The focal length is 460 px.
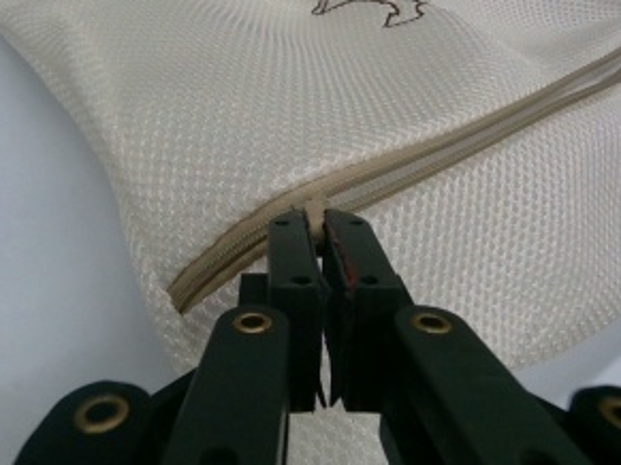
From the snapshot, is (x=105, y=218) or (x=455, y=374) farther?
(x=105, y=218)

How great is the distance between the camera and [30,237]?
0.176m

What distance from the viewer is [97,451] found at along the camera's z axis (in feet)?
0.169

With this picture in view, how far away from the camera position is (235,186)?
0.144 m

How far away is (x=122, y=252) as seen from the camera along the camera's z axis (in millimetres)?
183

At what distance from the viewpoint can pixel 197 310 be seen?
0.126 meters

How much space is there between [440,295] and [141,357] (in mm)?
108

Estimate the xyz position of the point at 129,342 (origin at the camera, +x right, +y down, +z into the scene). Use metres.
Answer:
(-0.066, 0.040, 0.164)

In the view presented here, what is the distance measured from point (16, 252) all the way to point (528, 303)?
0.649 feet

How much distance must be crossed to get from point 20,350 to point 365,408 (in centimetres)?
13.1

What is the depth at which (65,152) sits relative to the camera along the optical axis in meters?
0.203

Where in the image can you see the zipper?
(508, 120)

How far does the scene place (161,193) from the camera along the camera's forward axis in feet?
0.475

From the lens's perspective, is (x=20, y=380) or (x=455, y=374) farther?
(x=20, y=380)

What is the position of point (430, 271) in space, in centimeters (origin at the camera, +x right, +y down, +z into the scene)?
(4.1, 1.4, 16.6)

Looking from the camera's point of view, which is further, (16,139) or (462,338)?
(16,139)

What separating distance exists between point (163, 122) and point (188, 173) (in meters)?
0.028

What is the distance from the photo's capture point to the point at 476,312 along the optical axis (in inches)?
6.74
